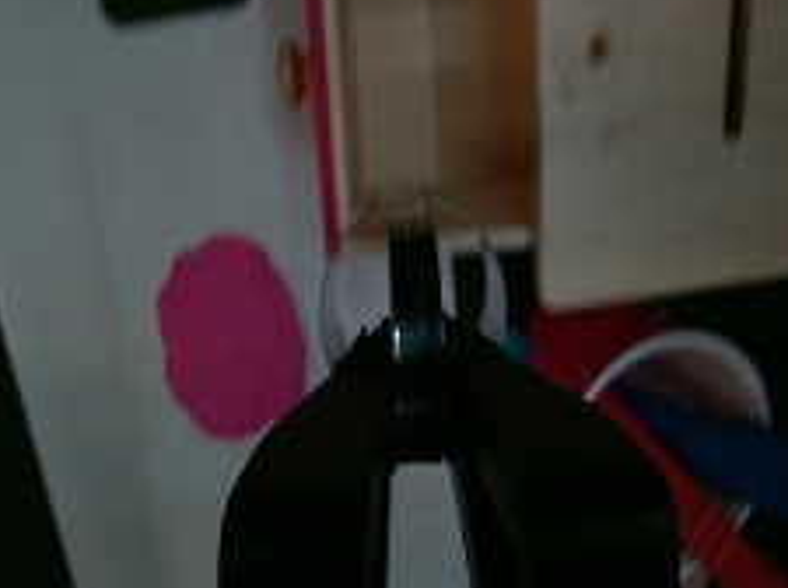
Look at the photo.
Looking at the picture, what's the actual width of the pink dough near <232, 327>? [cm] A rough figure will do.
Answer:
8 cm.
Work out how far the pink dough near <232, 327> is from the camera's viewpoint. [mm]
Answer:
334 mm.
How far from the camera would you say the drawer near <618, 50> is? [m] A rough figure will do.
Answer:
0.20 m.
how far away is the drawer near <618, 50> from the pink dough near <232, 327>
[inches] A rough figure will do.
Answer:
9 in.
